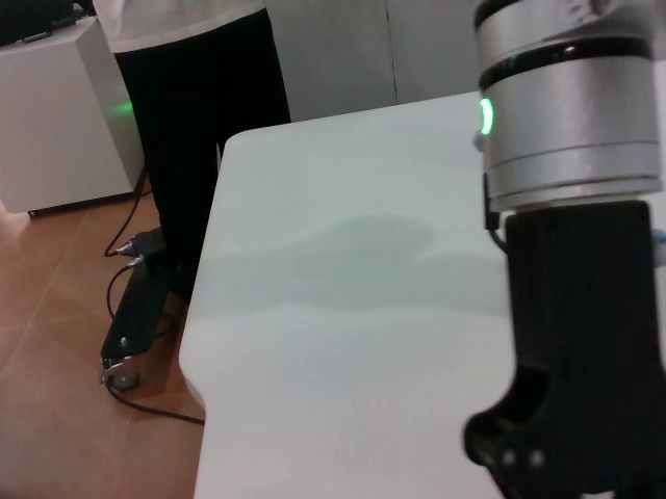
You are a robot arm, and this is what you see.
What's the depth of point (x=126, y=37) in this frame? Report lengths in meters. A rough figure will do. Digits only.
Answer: 1.16
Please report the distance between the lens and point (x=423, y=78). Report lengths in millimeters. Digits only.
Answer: 2172
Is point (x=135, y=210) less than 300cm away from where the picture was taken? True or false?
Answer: True
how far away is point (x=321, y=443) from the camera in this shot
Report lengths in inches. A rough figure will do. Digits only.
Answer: 13
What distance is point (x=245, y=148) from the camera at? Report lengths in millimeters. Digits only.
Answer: 661
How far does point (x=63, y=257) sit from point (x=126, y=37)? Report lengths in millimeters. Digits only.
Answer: 978
